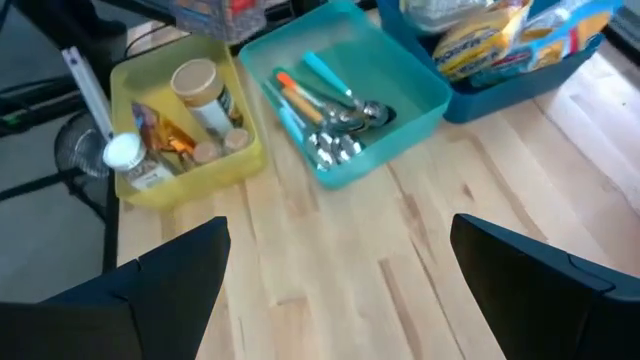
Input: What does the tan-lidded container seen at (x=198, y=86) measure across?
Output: Width-wise, the tan-lidded container seen at (x=198, y=86) comes in at 2.1 inches.
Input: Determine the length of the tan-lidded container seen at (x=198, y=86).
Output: The span of the tan-lidded container seen at (x=198, y=86) along its longest direction is 3.7 inches.
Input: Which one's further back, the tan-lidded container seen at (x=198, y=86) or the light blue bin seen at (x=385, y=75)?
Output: Between the tan-lidded container seen at (x=198, y=86) and the light blue bin seen at (x=385, y=75), the object deeper in the scene is the light blue bin.
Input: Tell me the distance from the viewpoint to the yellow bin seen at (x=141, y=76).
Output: The yellow bin seen at (x=141, y=76) sits 20.9 inches from the camera.
